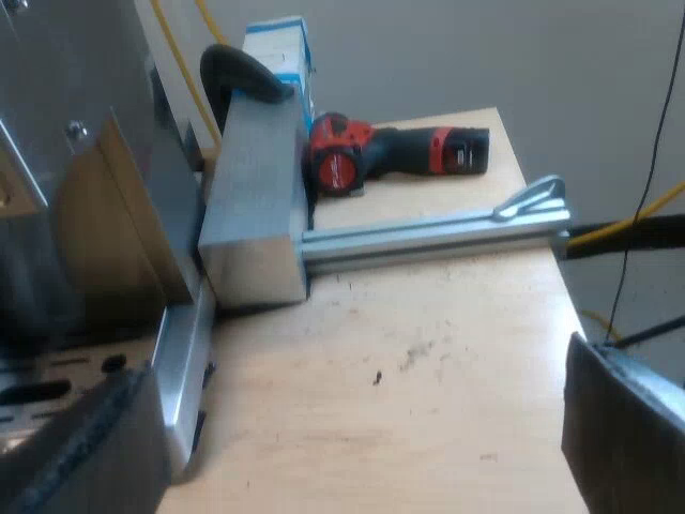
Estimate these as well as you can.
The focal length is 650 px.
In terms of depth, which comes first from the camera: the spot at (23, 287) or the red-black drill at (396, 155)? the spot at (23, 287)
The spot at (460, 81) — depth? 50.1 in
Is the spot at (419, 482) farther from the camera than the spot at (381, 286), or is it the other way around? the spot at (381, 286)
